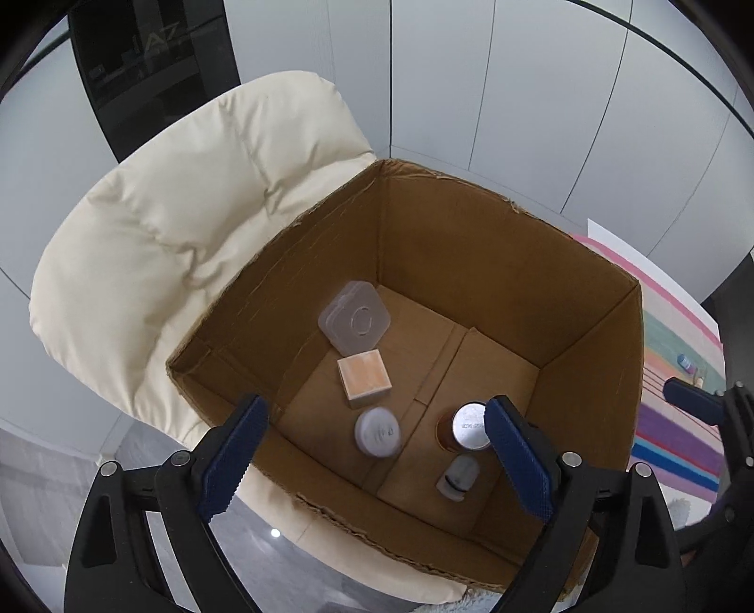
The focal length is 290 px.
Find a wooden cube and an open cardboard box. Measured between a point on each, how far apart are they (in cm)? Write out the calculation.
Wooden cube: pixel (365, 379), depth: about 32.6 cm
Open cardboard box: pixel (471, 245), depth: about 29.6 cm
Offset across the image: about 18.8 cm
Depth offset = 32.6 - 29.6 = 3.0 cm
Straight-line distance = sqrt(offset across the image^2 + depth offset^2) = sqrt(18.8^2 + 3.0^2) = 19.0 cm
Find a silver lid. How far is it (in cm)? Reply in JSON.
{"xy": [466, 424], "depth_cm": 28.4}
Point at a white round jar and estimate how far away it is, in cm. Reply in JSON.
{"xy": [377, 432], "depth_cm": 30.5}
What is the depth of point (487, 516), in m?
0.265
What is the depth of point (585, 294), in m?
0.246
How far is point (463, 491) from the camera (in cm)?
28.6
